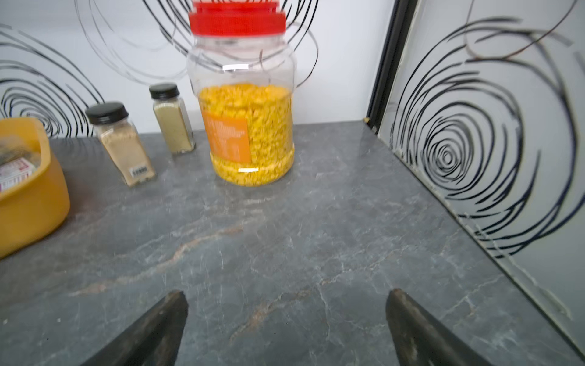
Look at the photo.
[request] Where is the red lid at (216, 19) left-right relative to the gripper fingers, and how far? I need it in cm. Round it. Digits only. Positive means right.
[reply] -7
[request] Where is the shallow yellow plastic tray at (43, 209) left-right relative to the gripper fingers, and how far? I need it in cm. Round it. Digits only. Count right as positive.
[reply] -27
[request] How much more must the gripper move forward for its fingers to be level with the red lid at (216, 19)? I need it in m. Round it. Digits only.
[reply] 0.18
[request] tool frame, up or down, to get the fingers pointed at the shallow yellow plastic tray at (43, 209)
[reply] down
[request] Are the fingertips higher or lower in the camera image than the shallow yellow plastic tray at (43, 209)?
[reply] lower
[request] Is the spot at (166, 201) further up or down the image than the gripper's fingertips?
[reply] up
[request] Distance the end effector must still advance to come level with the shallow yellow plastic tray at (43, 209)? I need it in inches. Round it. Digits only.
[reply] 5
